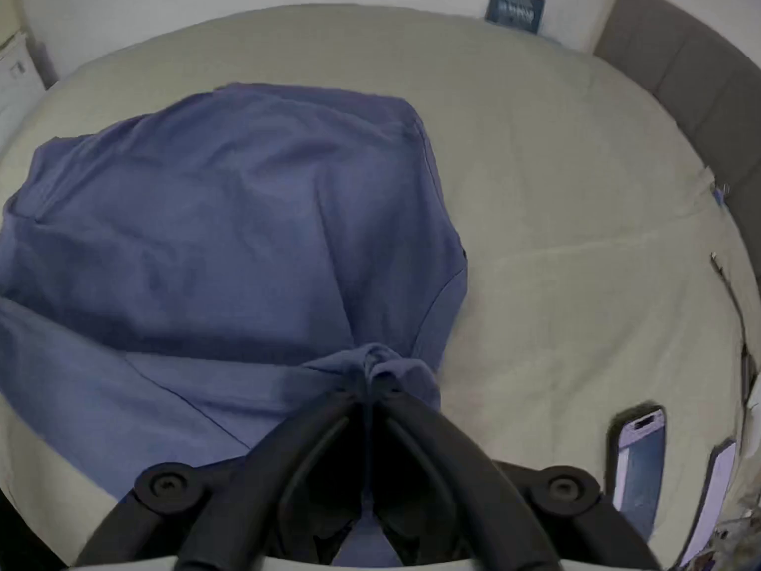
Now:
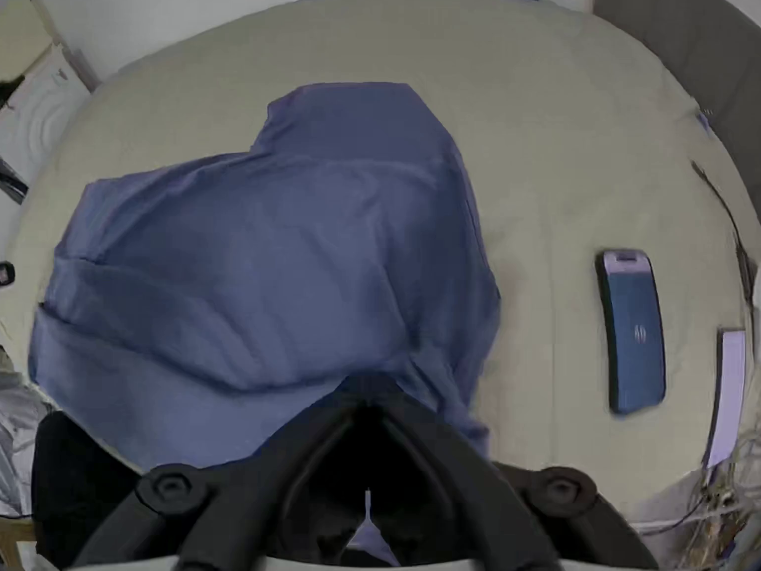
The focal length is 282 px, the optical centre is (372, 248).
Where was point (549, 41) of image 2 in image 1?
[559, 85]
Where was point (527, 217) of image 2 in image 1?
[533, 398]
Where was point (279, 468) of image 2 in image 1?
on the gripper
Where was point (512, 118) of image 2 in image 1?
[524, 214]
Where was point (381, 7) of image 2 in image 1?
[356, 23]
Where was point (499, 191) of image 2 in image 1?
[499, 357]
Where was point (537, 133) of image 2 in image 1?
[558, 241]
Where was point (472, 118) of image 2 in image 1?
[468, 212]
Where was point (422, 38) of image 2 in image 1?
[401, 67]
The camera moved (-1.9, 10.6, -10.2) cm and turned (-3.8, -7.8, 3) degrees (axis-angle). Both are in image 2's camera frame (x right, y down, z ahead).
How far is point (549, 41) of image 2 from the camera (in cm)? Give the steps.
Same point in image 1: (559, 85)
Lens distortion: too large to triangulate
Depth ≈ 37.6 cm
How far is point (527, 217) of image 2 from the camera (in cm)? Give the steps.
Same point in image 1: (533, 398)
Lens distortion: too large to triangulate
Depth ≈ 23.4 cm
